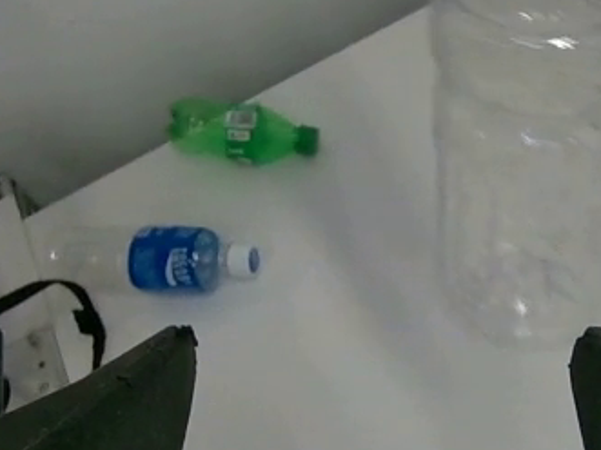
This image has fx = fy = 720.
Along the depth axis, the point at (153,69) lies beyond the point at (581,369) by 0.764 metres.
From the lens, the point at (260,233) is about 0.740 metres away.
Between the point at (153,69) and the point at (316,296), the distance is 0.390 metres.
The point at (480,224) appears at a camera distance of 0.672 metres.
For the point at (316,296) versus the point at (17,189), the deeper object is the point at (17,189).
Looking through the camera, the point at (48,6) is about 0.800 metres away.
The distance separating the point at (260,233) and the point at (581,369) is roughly 0.611 metres.
